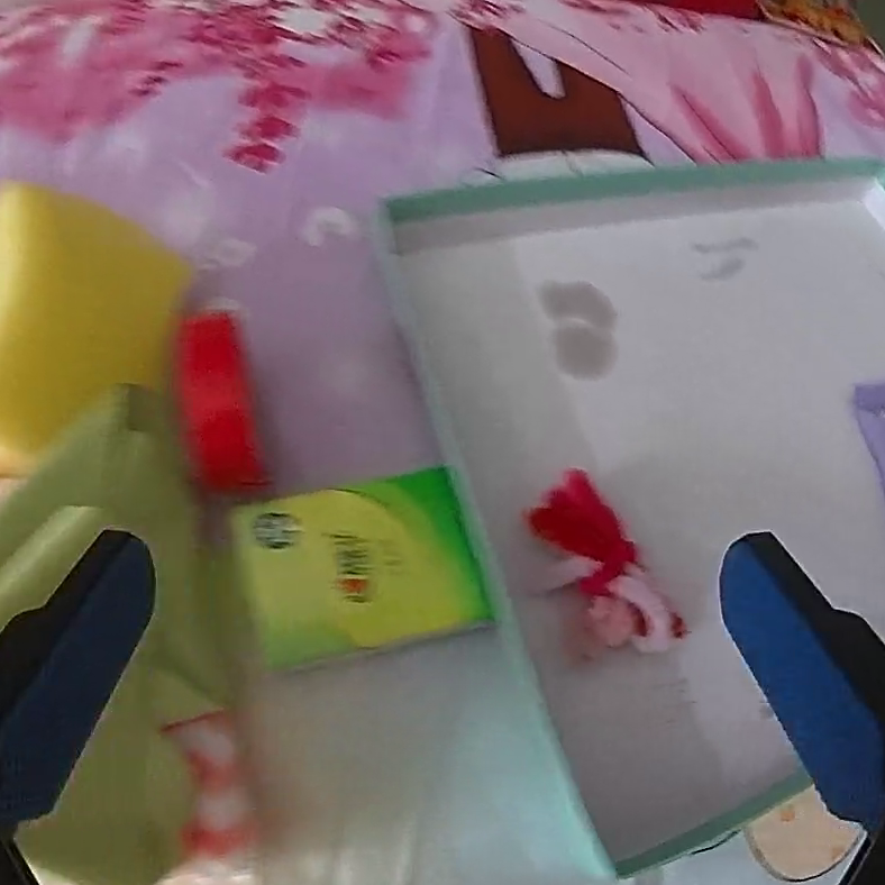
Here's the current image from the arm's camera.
From the green cloth @ (x=165, y=657), in which camera directions and by how much does the yellow sponge @ (x=55, y=313) lie? Left/right, up/down, forward/back please. (in cm) Use signs: + is left and up and forward. Return JSON.
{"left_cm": 4, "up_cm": 9, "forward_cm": 2}

What is the camera-frame offset (left/right, up/down, forward/back) of the red tape roll @ (x=218, y=403) relative to the yellow sponge @ (x=55, y=313)? (in cm) Use signs: + is left and up and forward. Return JSON.
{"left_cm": -5, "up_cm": -2, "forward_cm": 0}

Compared to the yellow sponge, is the green tissue pack down or up on screen? Return JSON.
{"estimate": "down"}

Which horizontal direction does the green tissue pack take toward the green cloth @ (x=165, y=657) in this image, right or left? Return JSON.
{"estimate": "left"}

